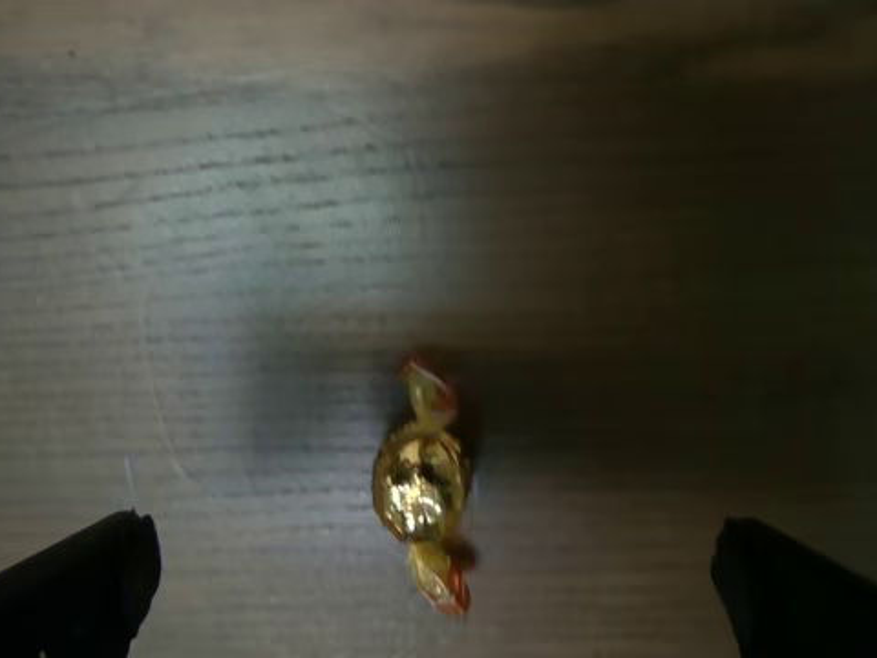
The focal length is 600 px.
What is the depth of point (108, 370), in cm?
13.0
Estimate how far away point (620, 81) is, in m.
0.11
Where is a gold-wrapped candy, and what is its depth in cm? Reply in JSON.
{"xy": [422, 466], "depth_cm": 12.1}
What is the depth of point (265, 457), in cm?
13.5
